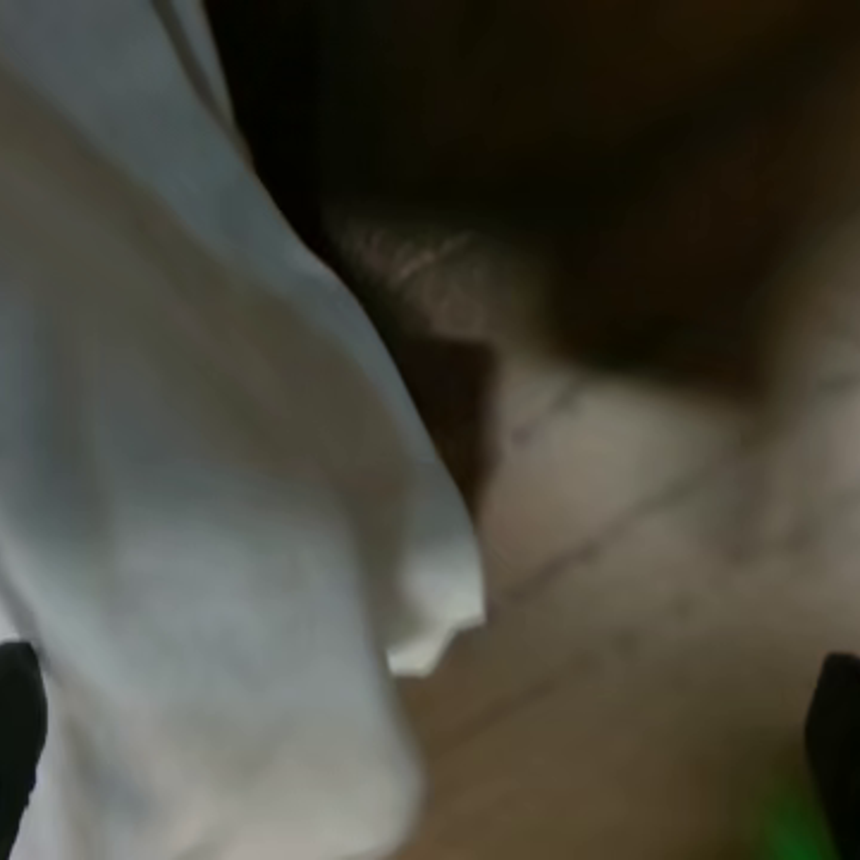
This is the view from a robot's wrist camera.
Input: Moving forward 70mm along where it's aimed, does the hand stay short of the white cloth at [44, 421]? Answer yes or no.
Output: no
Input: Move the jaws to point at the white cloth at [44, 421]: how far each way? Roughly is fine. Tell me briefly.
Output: 57mm left and 24mm up, roughly.
